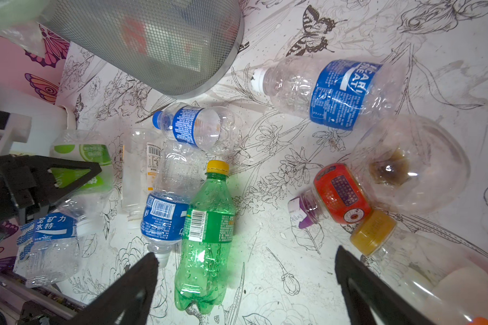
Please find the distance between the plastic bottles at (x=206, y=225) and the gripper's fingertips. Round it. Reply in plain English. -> Distance from the fingertips to the plastic bottles at (x=206, y=225): 12 cm.
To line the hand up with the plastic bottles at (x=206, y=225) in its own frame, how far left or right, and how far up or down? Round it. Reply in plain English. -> The gripper should go 5 cm left and 7 cm down.
